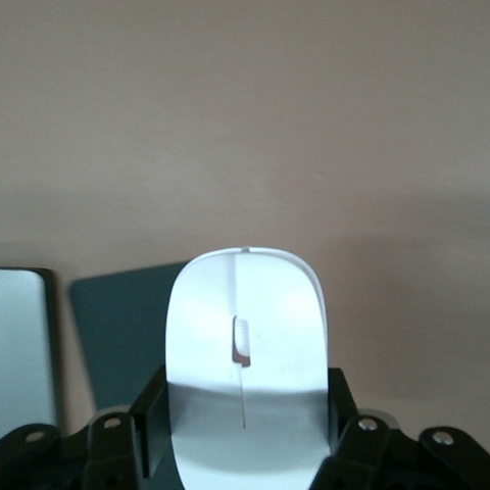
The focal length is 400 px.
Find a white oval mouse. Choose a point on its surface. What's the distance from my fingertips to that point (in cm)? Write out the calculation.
Where the fingertips would meet: at (249, 399), depth: about 16.4 cm
White oval mouse: at (247, 347), depth: about 13.3 cm
Forward = object depth - fingertip depth = 13.3 - 16.4 = -3.1 cm
Right of the fingertips: about 0.1 cm
Down from the fingertips: about -2.9 cm
Total distance = sqrt(forward^2 + right^2 + down^2) = sqrt((-3.1)^2 + 0.1^2 + (-2.9)^2) = 4.2 cm
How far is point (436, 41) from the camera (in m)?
0.254
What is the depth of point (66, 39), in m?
0.285
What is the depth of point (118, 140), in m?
0.289
